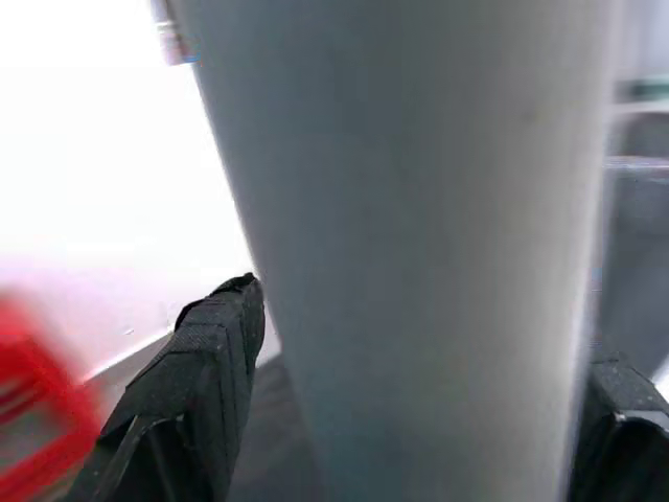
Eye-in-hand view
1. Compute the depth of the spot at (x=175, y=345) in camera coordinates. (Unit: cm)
~7.1cm
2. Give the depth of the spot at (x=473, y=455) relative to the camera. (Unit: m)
~0.063m
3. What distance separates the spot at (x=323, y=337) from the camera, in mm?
~61mm
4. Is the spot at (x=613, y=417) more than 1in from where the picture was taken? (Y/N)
Y
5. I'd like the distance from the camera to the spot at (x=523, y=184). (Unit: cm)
~4.8cm
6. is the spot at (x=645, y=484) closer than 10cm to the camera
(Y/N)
Y
